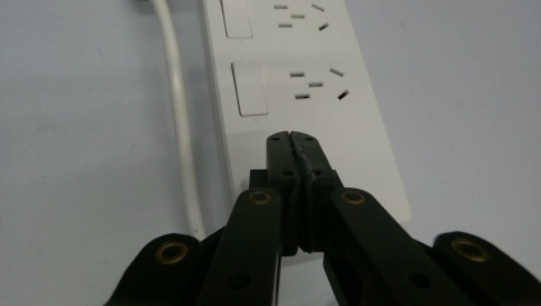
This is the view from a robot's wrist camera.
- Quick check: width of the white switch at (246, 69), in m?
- 0.013m
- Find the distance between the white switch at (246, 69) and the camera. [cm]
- 13.9cm
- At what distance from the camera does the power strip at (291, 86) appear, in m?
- 0.142m
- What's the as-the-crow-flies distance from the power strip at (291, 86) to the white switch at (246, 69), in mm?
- 24mm
